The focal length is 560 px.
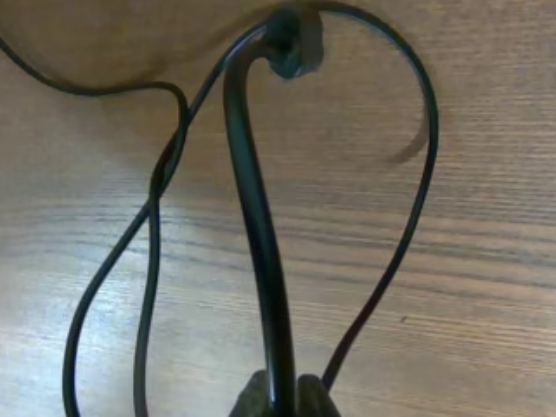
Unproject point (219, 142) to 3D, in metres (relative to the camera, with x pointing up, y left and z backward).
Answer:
(0.030, 0.027, -0.259)

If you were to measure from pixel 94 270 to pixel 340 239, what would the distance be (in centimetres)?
15.6

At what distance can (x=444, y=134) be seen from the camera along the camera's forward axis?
21.6 centimetres

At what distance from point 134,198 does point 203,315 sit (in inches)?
2.92

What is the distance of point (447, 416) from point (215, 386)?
132 millimetres

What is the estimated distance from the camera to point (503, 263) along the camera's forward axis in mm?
228

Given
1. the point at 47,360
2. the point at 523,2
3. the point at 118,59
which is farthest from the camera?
the point at 47,360

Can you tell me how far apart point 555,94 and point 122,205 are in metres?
0.21

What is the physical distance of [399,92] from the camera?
0.22 m

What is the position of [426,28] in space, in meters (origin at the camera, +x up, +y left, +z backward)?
(0.066, -0.055, -0.203)

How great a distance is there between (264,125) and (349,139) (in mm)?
39

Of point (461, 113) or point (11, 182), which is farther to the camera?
point (11, 182)

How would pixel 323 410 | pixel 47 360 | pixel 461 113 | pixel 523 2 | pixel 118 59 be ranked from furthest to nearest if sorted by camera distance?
pixel 47 360 → pixel 118 59 → pixel 461 113 → pixel 523 2 → pixel 323 410

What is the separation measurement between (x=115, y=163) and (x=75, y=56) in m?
0.06

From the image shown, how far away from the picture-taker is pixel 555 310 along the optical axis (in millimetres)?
228

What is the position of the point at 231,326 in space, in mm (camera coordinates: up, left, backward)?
(-63, 25, -304)

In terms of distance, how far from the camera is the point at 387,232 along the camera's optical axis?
0.24 m

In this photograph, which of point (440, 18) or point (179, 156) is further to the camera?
point (179, 156)

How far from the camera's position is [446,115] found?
0.21m

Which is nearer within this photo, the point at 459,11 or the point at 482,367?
the point at 459,11

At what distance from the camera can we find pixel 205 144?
10.34 inches

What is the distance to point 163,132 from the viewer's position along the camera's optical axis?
27.0 cm

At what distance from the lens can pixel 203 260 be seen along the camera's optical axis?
293mm
